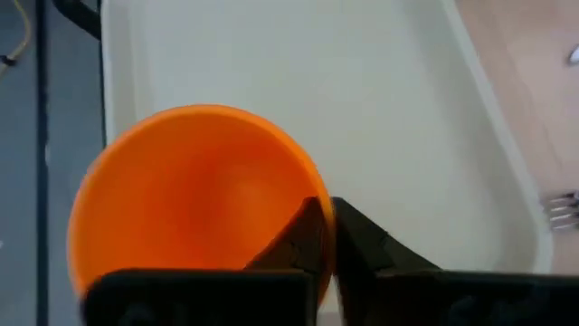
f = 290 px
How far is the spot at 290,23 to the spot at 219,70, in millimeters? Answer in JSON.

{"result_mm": 90}

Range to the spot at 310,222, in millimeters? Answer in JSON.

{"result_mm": 85}

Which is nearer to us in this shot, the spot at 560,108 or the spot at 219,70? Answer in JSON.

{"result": "spot at 560,108"}

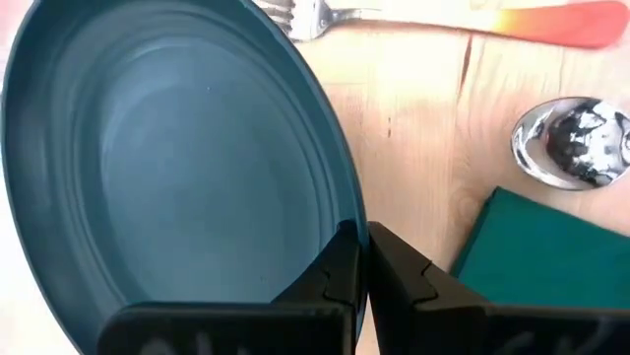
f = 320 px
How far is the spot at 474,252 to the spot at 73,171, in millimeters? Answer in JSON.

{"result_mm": 208}

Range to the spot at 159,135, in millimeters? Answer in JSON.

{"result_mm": 145}

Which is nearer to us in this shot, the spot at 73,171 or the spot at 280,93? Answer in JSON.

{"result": "spot at 280,93"}

